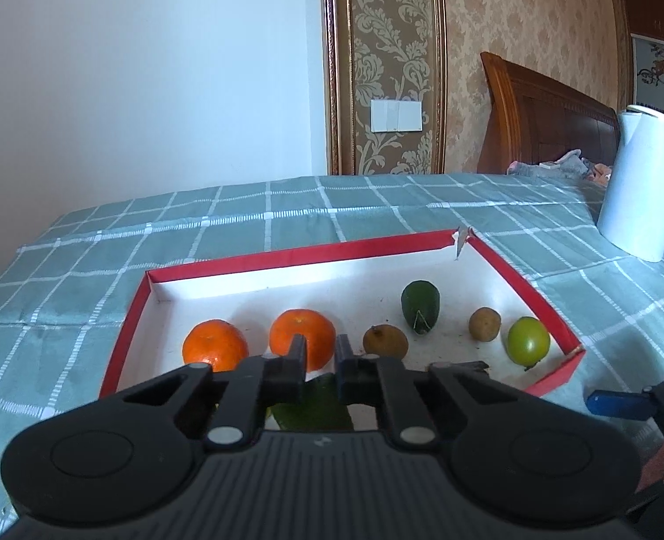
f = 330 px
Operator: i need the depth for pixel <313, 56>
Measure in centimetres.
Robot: 68.8cm
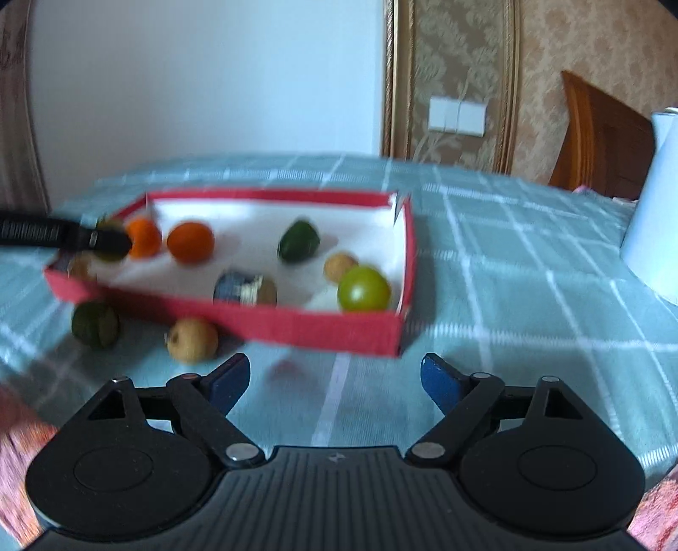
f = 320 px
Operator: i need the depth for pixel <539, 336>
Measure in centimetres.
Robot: 18.9cm
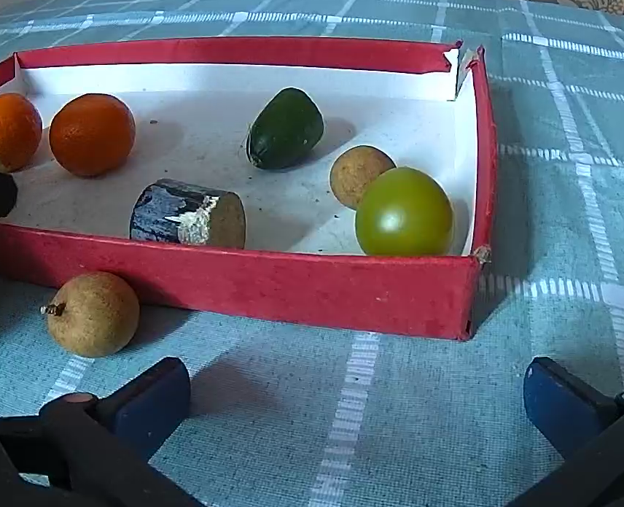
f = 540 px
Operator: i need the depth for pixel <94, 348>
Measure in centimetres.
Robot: 15.7cm
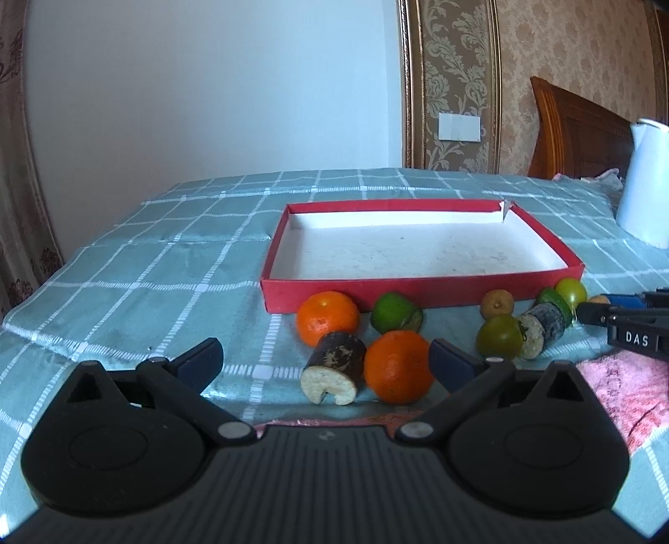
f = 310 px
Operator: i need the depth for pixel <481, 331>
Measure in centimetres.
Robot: 19.3cm
